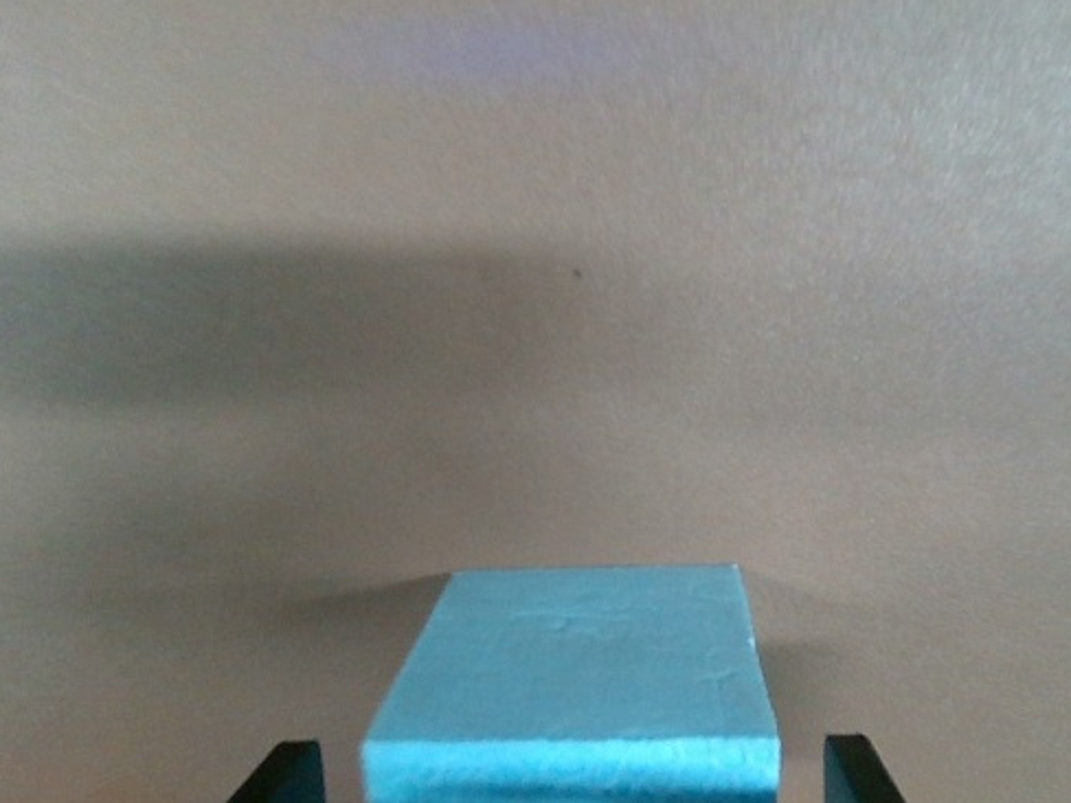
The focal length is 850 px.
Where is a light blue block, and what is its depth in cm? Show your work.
Pixel: (571, 744)
Endpoints: (365, 764), (778, 764)
Apparent size = 778 - 365 = 413 px
True size ≈ 5.7 cm
Distance = focal length × true size / apparent size = 850 × 5.7 / 413 = 11.7 cm
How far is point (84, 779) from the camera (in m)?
0.193
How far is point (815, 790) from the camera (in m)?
0.190
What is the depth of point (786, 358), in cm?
16.5
